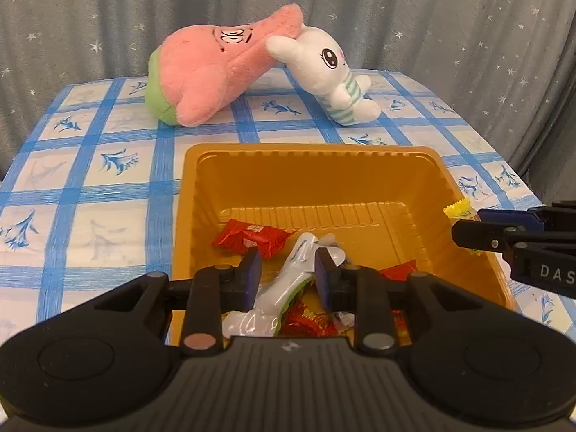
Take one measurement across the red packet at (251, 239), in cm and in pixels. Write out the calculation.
Real size ≈ 5.9 cm
Endpoints: (219, 233), (284, 246)
Size in pixels = √((284 − 219)² + (246 − 233)²) = 66 px
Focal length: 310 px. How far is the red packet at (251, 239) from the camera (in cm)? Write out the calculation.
Distance from the camera = focal length × real size ÷ size in pixels = 310 × 5.9 ÷ 66 = 27.7 cm
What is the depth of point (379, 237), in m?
0.310
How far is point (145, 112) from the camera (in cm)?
43.2
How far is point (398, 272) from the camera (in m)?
0.258
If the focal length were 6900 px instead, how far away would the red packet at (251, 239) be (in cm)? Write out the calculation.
Distance from the camera = focal length × real size ÷ size in pixels = 6900 × 5.9 ÷ 66 = 616.8 cm
